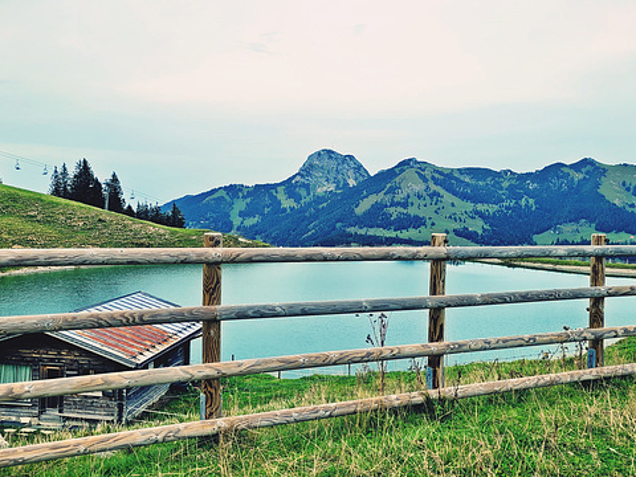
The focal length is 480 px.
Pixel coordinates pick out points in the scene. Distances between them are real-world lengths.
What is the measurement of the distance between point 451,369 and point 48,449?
12553mm

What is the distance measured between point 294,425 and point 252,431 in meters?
0.54

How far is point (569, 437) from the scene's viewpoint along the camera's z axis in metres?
4.36

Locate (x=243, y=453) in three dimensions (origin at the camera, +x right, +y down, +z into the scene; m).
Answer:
(-0.62, 1.79, 3.95)

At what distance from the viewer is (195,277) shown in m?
60.4

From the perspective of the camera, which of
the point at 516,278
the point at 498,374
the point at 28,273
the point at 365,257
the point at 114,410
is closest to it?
the point at 365,257

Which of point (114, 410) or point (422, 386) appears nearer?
point (422, 386)

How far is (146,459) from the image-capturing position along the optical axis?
3952 millimetres

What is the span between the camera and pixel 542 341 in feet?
18.5

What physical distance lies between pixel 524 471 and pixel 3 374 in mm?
16843

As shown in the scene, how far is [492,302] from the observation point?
5.40 m

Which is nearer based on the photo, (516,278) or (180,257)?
(180,257)

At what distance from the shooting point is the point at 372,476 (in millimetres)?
3620

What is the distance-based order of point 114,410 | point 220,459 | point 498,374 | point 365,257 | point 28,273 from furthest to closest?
point 28,273 > point 114,410 > point 498,374 > point 365,257 > point 220,459

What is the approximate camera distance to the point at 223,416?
4389mm

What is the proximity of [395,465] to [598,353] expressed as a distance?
3865 millimetres

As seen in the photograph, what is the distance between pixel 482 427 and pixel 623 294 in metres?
3.33

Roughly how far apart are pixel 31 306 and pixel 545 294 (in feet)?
137

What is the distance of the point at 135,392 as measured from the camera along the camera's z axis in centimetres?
1599

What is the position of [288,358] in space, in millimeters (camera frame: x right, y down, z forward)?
(-271, 1070, 4272)

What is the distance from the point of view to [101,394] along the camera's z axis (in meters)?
15.3

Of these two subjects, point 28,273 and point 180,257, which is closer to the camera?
point 180,257

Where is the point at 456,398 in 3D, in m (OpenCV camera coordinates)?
(1.45, 1.68, 5.14)
